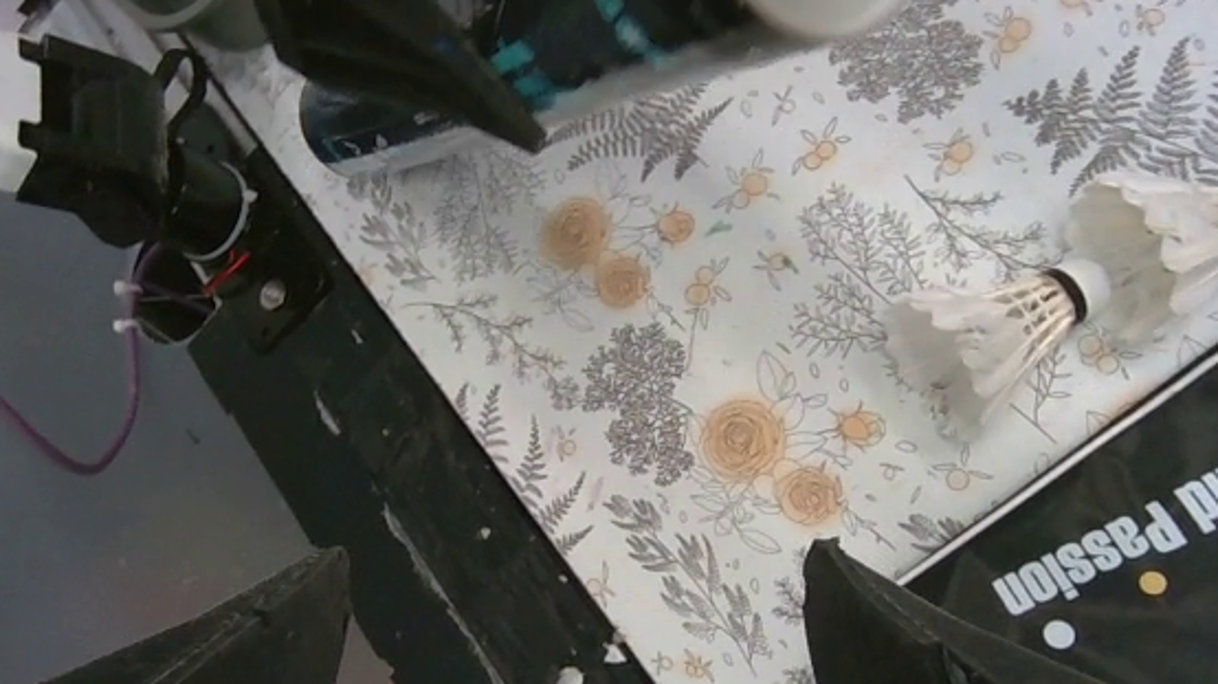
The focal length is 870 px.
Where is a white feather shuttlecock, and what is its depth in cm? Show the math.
Location: (1170, 240)
Opposite edges: (1170, 320), (1178, 182)
Apparent size = sqrt((1178 - 1170)**2 + (320 - 182)**2) = 138 px
Actual size ~ 4.9 cm
Distance from the camera = focal length * actual size / apparent size = 870 * 4.9 / 138 = 30.9 cm
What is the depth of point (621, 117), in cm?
46.4
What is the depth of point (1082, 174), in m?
0.370
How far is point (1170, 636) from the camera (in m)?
0.317
